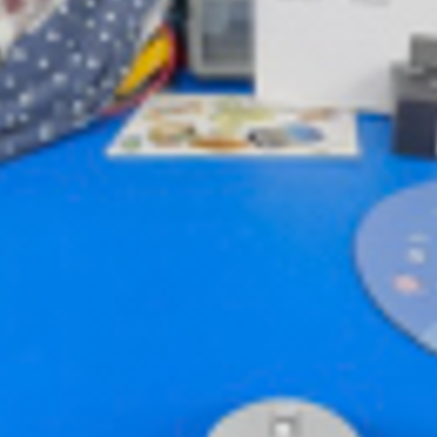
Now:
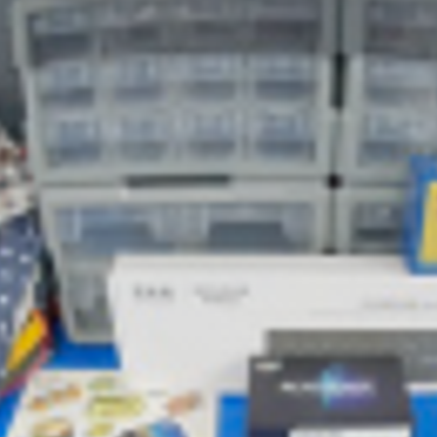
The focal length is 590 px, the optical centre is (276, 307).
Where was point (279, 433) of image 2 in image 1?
[432, 112]
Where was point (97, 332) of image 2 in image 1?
[224, 62]
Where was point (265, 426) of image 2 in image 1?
[418, 101]
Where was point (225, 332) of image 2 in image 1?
[369, 36]
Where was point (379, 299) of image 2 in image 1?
out of view
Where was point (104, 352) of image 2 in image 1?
[229, 83]
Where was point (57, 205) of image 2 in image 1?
out of view
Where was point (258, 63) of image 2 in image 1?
out of view
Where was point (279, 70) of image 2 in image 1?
out of view
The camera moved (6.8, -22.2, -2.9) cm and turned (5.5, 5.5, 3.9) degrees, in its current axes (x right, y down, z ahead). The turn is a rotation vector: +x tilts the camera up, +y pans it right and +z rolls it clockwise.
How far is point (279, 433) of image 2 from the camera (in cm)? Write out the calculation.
Same point in image 1: (432, 112)
Lens distortion: too large to triangulate
Depth by eye ≈ 48.5 cm
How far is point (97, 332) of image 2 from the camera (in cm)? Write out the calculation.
Same point in image 1: (224, 62)
Lens distortion: too large to triangulate
Depth by eye ≈ 62.6 cm
